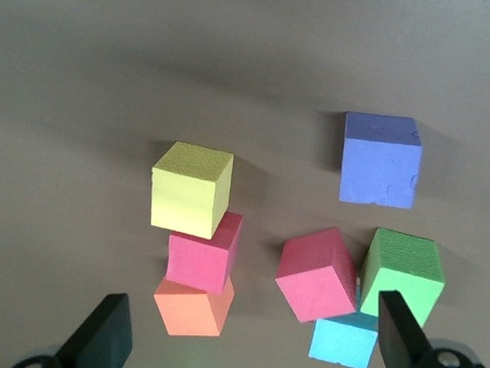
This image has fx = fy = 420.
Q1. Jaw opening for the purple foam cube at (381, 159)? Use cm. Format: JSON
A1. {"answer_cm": 6.0}

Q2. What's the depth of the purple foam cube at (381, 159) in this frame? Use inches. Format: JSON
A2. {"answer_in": 12.9}

